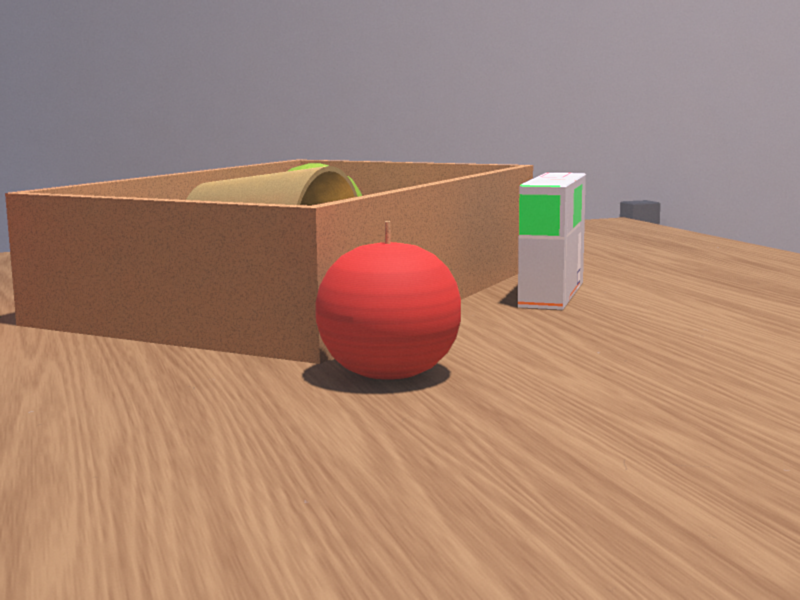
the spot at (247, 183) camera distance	61.4 centimeters
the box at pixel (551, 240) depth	59.9 centimeters
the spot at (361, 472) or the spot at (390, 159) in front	The spot at (361, 472)
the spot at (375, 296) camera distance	43.3 centimeters
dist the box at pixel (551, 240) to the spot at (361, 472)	28.4 centimeters
